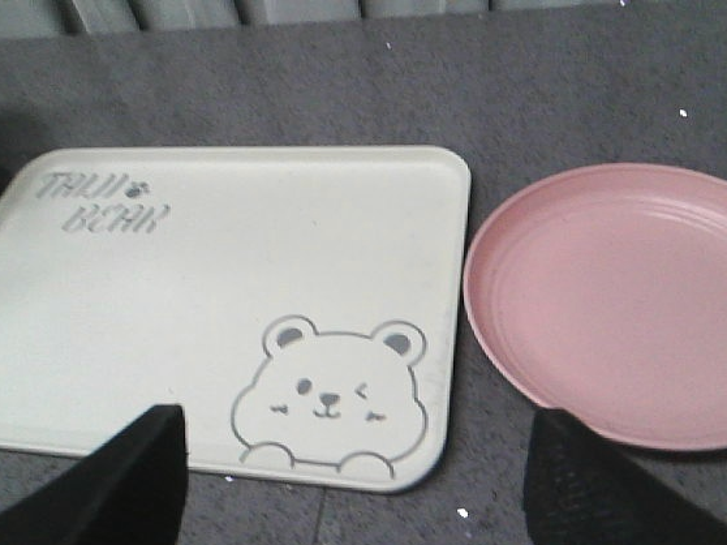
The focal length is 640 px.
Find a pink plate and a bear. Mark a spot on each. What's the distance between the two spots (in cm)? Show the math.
Pink plate: at (620, 283), depth ≈ 39.7 cm
Bear: at (331, 400), depth ≈ 37.6 cm
Gap across the image ≈ 18.9 cm
Depth gap = 39.7 − 37.6 = 2.1 cm
Distance = √(gap across the image² + depth gap²) = √(18.9² + 2.1²) = 19.0 cm
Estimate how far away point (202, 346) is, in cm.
41.7
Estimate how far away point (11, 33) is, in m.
0.75
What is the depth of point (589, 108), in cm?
51.4
